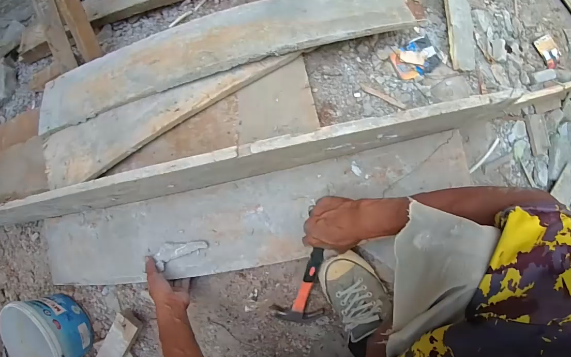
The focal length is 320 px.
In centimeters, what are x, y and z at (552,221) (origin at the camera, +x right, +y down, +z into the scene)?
(26.9, 5.5, 23.9)

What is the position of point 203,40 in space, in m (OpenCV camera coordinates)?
(-0.181, -0.288, 0.619)

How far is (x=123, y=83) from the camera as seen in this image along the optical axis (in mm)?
622

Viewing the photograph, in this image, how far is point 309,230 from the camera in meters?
0.480

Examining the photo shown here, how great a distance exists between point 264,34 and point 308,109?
0.181 metres

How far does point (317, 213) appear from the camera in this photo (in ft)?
1.559

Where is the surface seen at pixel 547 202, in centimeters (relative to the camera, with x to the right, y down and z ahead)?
(28.4, 3.7, 26.1)

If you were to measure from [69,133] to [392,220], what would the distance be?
0.710m

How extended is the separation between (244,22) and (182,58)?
0.152 meters

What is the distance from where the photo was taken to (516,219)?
0.247m

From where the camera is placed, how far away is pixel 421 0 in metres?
0.694

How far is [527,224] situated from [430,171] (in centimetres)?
35.0

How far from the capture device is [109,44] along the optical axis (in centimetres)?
76.3

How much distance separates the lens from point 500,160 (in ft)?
2.023

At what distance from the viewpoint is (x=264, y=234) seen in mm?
599

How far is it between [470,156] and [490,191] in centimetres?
35.6

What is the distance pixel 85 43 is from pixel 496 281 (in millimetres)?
899

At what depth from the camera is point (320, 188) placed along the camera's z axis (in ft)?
1.967
